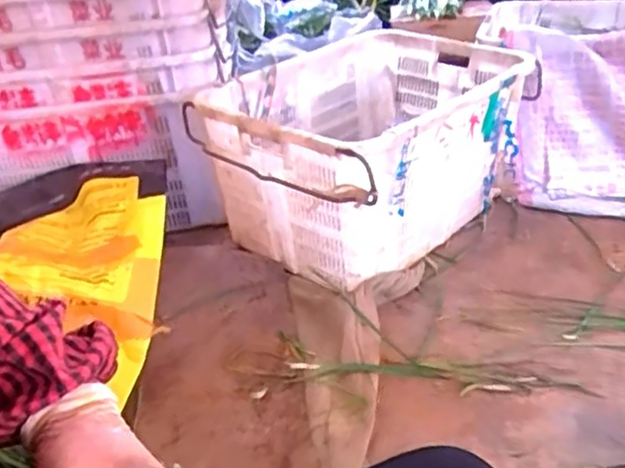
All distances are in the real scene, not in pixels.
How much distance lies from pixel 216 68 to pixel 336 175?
489 mm

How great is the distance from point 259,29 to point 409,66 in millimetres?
594

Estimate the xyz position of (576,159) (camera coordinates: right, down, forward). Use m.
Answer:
(0.697, -0.197, 1.707)

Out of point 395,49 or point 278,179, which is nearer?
point 278,179

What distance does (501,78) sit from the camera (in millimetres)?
1408

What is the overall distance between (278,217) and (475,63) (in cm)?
73.3

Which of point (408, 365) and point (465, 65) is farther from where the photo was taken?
point (465, 65)

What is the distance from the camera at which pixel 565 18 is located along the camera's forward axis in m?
2.121

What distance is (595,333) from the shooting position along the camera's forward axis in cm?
120.7

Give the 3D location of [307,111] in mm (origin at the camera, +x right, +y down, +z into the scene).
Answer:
(-14, -318, 1713)

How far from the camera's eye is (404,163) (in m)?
1.220

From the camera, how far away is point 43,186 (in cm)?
154.0

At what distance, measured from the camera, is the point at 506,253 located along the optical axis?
58.16 inches

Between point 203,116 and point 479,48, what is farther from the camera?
point 479,48

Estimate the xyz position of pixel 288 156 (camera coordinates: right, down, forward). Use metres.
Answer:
(-0.044, -0.145, 1.247)

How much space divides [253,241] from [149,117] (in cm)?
37.4

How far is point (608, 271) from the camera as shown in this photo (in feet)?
4.511

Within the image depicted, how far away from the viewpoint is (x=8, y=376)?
40.0 centimetres

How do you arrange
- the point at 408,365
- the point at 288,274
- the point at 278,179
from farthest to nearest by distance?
the point at 288,274, the point at 278,179, the point at 408,365

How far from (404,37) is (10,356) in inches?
61.24

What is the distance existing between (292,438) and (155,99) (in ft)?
2.810

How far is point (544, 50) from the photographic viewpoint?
1.611 m

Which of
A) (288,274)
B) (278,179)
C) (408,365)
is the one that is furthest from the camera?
(288,274)
